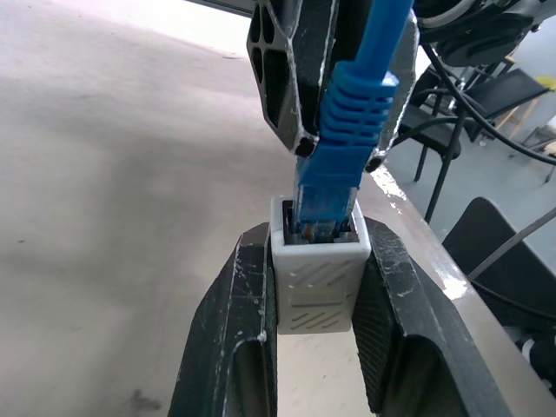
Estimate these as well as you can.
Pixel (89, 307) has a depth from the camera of 117 millimeters.
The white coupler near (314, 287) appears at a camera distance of 78 millimeters.
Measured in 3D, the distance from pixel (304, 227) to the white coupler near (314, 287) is 14 millimeters.
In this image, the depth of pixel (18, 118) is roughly 172 millimeters.
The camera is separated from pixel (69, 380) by 100 millimeters.
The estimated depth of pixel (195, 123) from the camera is 233 millimeters.
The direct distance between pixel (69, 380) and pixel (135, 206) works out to 79 millimeters.
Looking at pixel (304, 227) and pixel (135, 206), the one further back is pixel (135, 206).
